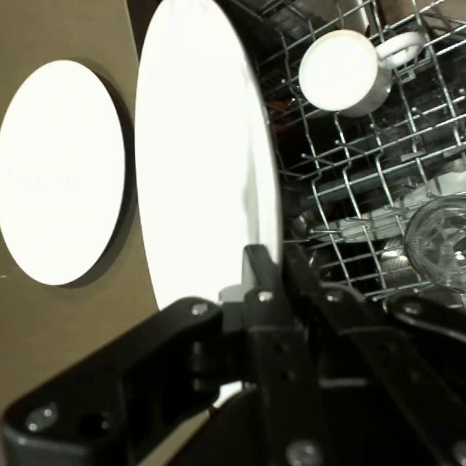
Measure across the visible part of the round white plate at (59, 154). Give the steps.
True size ≈ 20.0 cm
Edge pixels: (52, 284), (66, 61)
Size in pixels = √((66 - 52)² + (284 - 61)²) = 223 px
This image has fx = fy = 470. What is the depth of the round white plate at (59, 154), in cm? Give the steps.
Distance from the camera = focal length · true size / size in pixels = 470 · 20.0 / 223 = 42.2 cm
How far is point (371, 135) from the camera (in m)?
0.579
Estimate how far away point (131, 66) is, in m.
0.386
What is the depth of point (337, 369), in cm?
11.5
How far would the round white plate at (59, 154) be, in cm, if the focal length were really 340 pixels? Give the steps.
Distance from the camera = focal length · true size / size in pixels = 340 · 20.0 / 223 = 30.5 cm
